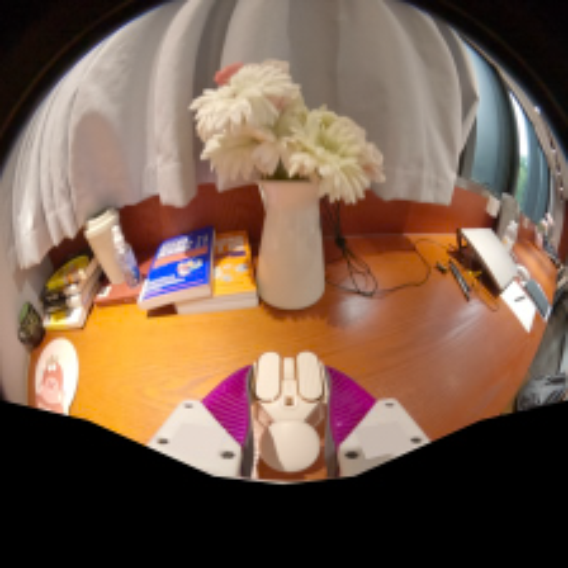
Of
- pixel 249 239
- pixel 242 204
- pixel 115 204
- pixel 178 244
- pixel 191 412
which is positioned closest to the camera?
pixel 191 412

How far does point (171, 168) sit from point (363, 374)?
1.339ft

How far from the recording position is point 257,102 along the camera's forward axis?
0.493ft

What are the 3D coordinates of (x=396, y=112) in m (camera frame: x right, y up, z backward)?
(0.199, 0.302, -0.261)

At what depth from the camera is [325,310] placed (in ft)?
1.271

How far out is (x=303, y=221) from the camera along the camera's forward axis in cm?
30.6

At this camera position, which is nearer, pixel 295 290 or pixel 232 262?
pixel 295 290

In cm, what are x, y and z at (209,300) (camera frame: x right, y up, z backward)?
(-12.8, -2.9, -36.2)

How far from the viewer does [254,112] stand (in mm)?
156

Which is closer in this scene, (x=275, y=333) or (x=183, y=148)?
(x=183, y=148)

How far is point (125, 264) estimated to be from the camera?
1.141ft

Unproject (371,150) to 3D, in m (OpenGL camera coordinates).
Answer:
(0.099, 0.152, -0.206)

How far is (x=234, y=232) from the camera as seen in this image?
20.17 inches

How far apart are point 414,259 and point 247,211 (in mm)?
449

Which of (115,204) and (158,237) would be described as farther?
(158,237)

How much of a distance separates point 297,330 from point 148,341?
0.855ft

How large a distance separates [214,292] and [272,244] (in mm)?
129

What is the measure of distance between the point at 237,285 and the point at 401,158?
1.265 ft

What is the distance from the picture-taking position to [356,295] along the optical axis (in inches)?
16.41

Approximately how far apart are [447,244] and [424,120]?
0.459m

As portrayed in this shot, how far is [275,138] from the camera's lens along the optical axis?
184mm

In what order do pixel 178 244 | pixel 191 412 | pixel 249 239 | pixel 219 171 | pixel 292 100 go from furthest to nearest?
pixel 249 239 > pixel 178 244 > pixel 219 171 > pixel 292 100 > pixel 191 412

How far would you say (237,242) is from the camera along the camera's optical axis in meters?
0.477
